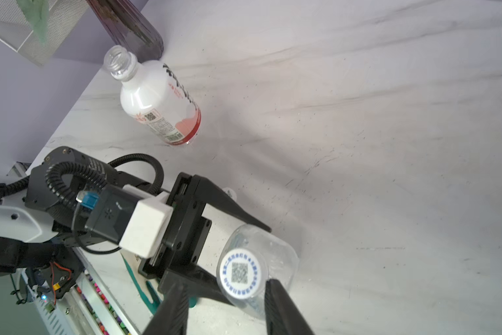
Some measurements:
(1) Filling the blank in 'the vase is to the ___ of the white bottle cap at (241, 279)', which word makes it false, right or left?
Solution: Right
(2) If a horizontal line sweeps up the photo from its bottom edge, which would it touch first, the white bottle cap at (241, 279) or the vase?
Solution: The white bottle cap
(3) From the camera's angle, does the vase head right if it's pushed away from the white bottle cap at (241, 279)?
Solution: No
